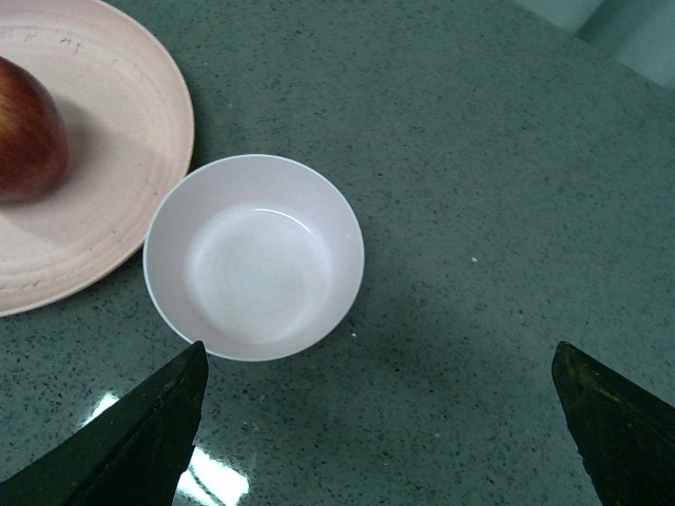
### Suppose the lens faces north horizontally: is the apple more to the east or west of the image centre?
West

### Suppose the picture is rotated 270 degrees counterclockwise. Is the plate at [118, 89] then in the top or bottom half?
Top

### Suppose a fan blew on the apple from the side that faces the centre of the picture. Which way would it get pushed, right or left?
Left

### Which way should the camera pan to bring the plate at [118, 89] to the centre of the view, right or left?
Left

